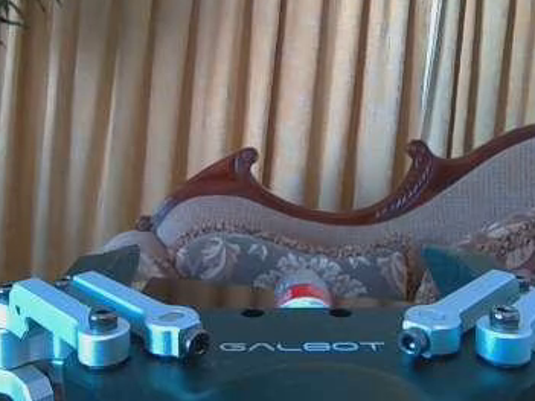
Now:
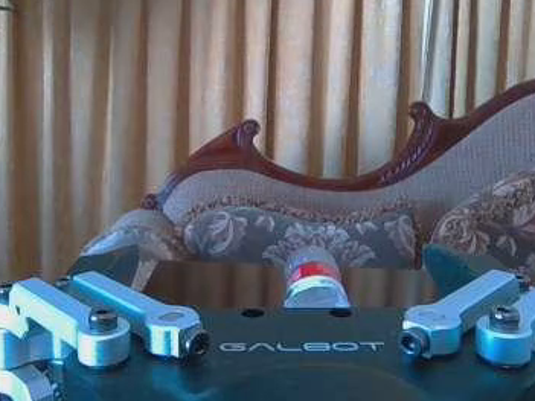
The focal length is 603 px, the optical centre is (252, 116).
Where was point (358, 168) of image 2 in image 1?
[354, 203]
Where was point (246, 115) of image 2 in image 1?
[245, 143]
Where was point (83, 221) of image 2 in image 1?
[75, 240]
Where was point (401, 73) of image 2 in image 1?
[401, 112]
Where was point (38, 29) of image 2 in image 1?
[46, 46]
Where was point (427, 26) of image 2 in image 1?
[429, 67]
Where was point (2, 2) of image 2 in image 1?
[12, 17]
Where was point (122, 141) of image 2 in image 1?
[120, 162]
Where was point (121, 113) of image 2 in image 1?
[121, 134]
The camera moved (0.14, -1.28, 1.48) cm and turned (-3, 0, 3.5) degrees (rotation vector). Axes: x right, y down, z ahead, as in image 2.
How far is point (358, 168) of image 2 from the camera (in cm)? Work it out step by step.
Same point in image 1: (354, 203)
Lens distortion: small
With the camera's turn undone = (354, 203) rotated by (3, 0, -3.5) degrees = (358, 165)
Disparity in y = 165 - 168 = -3 px, too small to triangulate
Depth ≈ 251.2 cm
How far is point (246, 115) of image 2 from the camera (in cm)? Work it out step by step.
Same point in image 1: (245, 143)
Lens distortion: small
With the camera's turn undone = (245, 143) rotated by (3, 0, -3.5) degrees = (246, 112)
Disparity in y = 112 - 115 = -3 px, too small to triangulate
Depth ≈ 249.7 cm
